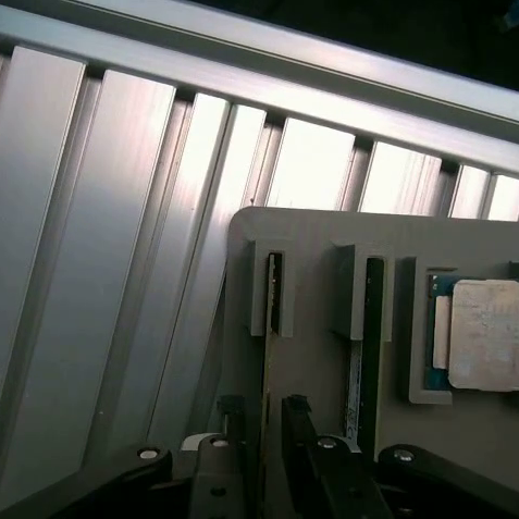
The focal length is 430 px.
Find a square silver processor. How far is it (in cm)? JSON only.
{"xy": [496, 345], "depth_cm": 16.5}
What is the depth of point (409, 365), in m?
0.17
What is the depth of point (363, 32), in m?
1.02
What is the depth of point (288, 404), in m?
0.13
